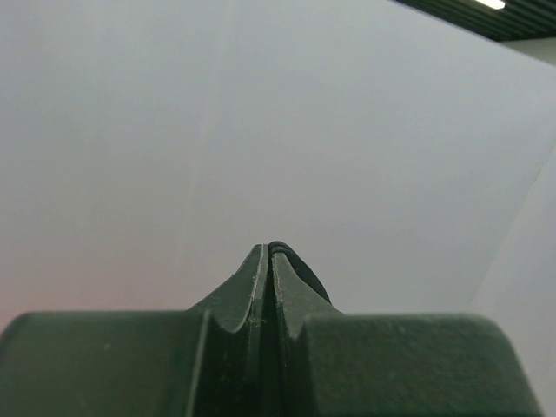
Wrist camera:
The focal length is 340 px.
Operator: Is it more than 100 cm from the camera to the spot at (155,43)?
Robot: No.
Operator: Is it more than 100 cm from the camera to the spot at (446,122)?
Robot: No.
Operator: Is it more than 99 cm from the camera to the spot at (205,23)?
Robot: No.
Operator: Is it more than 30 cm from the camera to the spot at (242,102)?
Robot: Yes.
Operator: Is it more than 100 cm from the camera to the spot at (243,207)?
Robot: No.
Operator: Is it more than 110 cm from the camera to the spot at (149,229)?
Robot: No.
